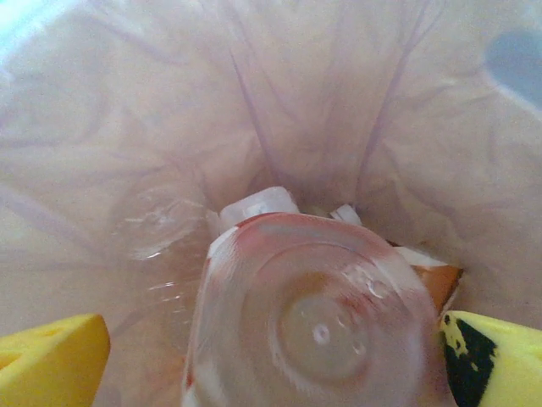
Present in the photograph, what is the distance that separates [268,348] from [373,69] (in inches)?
5.48

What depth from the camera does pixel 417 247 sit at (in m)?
0.277

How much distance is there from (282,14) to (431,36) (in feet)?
0.206

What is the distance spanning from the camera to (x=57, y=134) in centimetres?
14.0

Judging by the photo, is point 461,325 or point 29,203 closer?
point 461,325

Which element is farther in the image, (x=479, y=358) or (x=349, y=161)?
(x=349, y=161)

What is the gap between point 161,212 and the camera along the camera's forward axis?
0.657ft

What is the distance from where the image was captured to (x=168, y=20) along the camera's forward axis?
134 mm

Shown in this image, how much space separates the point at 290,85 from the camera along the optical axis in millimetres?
173

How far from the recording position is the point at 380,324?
0.093 meters

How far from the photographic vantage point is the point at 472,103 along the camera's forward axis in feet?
0.497

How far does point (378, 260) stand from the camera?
0.100m

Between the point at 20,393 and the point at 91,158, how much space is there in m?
0.116

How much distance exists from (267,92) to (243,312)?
0.394 ft

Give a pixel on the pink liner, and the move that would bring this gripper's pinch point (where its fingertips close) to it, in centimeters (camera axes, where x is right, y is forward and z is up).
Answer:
[296,102], offset (1.5, 9.2, 9.2)

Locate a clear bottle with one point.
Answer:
(313,322)

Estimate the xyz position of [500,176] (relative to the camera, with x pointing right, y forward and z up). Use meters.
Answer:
(0.115, 0.162, 0.014)

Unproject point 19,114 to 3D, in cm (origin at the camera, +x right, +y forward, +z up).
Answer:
(-9.6, 12.7, 3.5)
